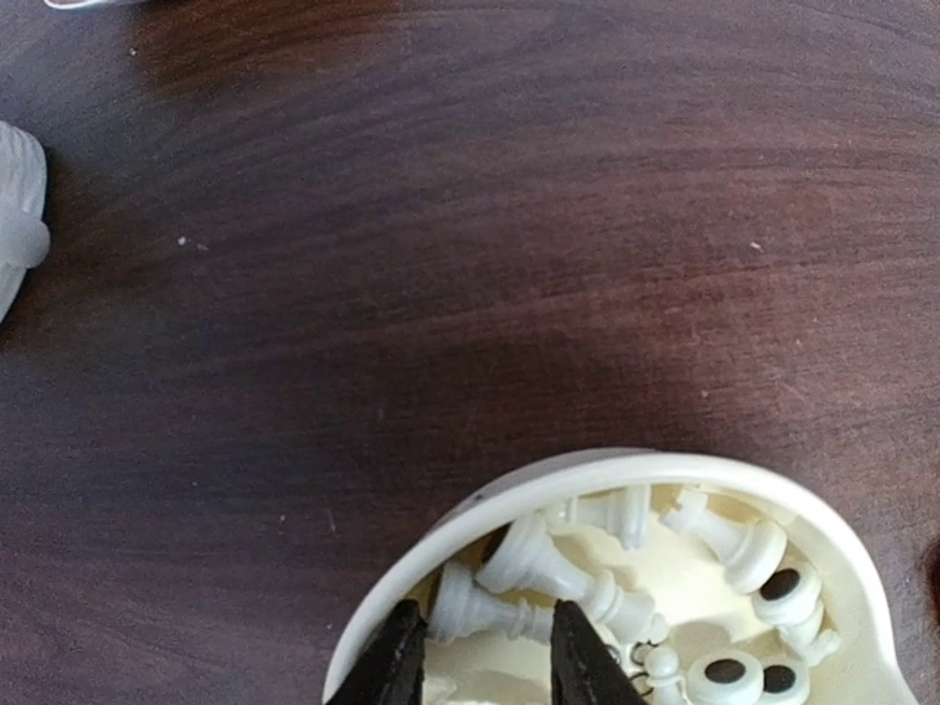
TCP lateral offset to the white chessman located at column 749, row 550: Right by 5.6 cm
